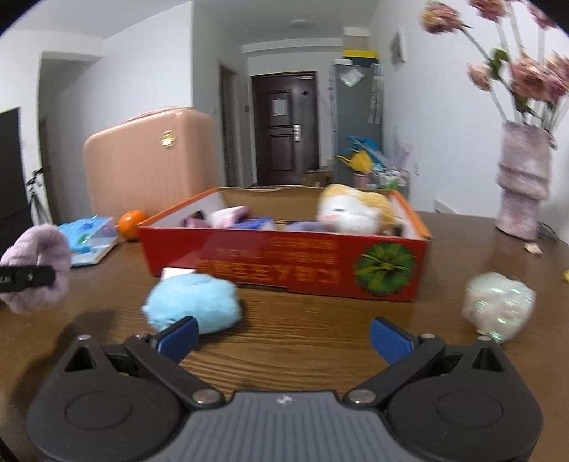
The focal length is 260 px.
the yellow-white plush animal @ (350,213) depth estimate - 26.2cm
closer: the box @ (284,263) or the blue plush @ (193,305) - The blue plush
point (191,214) z-depth - 39.6cm
point (181,263) vs point (220,37) closest - Point (181,263)
